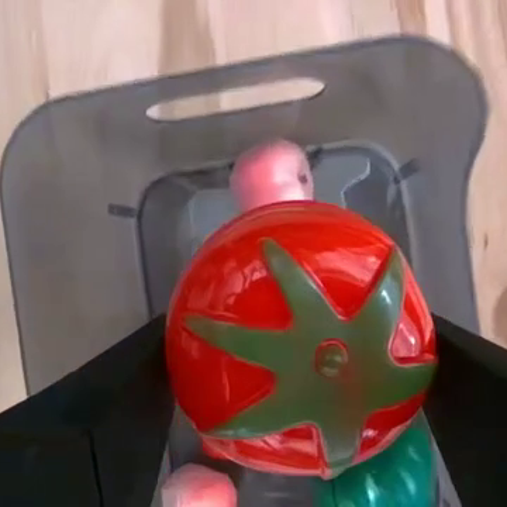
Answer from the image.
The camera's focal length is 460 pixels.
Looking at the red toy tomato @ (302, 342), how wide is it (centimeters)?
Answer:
Approximately 4.8 cm.
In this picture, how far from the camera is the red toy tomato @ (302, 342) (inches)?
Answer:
Approximately 3.0 in.
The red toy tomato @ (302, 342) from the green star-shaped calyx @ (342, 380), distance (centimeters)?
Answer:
Approximately 1.0 cm.
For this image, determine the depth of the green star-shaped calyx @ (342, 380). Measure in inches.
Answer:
Approximately 3.1 in.
